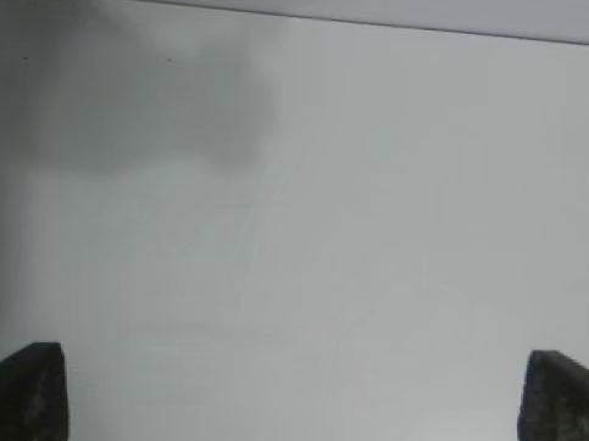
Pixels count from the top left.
The camera is separated from the spot at [420, 431] by 0.330 m.
From the spot at [298, 117] to the spot at [87, 312] it is 0.154 m.
The spot at [414, 73] appears at a camera distance of 0.341 m.
The spot at [298, 117] sits 0.340 m from the camera.
The actual distance between the spot at [557, 151] and the spot at [242, 350] is close to 0.200 m.
